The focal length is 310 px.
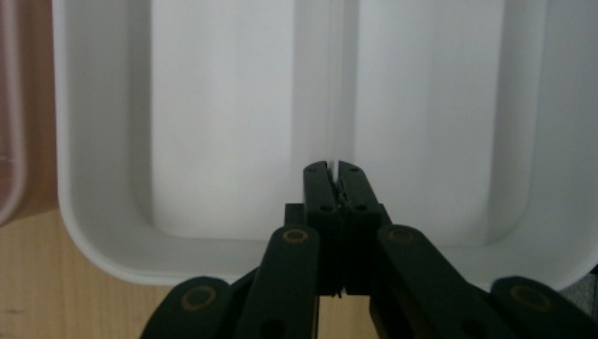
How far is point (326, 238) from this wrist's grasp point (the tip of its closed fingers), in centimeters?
3.4

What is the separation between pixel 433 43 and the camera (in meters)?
0.194

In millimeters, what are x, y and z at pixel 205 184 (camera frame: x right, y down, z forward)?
(-62, 10, 202)

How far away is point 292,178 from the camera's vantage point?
20.0 cm

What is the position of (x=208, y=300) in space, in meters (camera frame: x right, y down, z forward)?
(-0.017, 0.024, 0.057)

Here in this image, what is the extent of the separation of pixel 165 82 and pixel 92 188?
0.262 ft

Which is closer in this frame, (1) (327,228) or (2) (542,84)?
(1) (327,228)

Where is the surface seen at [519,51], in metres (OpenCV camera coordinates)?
(0.140, -0.075, 0.193)

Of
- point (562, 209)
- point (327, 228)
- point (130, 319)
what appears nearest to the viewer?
point (327, 228)

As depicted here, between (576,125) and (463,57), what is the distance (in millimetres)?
73

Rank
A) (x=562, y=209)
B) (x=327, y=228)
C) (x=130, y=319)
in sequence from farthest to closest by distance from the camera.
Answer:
(x=130, y=319), (x=562, y=209), (x=327, y=228)

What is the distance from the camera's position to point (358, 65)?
19.6 centimetres

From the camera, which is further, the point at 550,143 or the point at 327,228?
the point at 550,143

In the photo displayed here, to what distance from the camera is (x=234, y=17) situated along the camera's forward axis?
198 mm

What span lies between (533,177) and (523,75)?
65 mm

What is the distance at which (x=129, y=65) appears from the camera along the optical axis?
19.5 centimetres

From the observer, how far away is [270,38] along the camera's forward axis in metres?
0.198

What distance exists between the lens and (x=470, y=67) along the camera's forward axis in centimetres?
19.4

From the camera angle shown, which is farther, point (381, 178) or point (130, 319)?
point (130, 319)

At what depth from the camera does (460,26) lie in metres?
0.193

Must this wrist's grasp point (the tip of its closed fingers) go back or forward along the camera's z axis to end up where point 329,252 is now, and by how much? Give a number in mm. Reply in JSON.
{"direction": "back", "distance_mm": 31}

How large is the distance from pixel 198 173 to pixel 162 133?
3.5 cm

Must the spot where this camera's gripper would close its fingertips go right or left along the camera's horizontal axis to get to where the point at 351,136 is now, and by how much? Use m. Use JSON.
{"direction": "right", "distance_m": 0.024}

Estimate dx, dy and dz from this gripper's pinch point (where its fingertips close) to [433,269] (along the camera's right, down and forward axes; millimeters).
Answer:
(18, 13, -51)

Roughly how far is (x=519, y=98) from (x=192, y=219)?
0.741ft

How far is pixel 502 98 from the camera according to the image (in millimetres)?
195

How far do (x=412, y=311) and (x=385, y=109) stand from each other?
0.158 m
